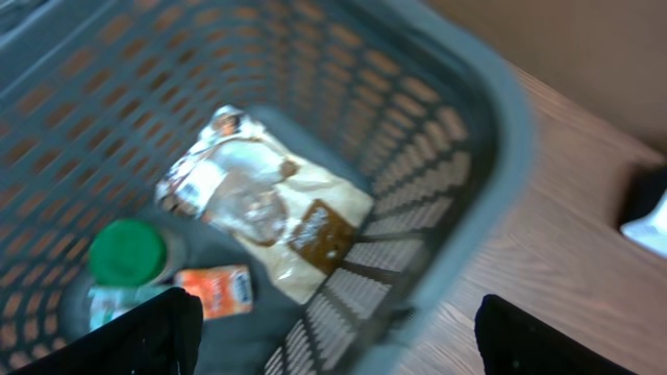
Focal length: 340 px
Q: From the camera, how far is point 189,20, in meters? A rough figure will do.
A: 0.29 meters
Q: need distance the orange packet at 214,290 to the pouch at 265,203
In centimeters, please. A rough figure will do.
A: 11 centimeters
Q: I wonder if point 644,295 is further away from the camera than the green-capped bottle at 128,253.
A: yes
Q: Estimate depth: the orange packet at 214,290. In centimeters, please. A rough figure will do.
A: 36 centimeters
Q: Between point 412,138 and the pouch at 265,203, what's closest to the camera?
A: point 412,138
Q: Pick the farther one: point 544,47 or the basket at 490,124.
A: point 544,47
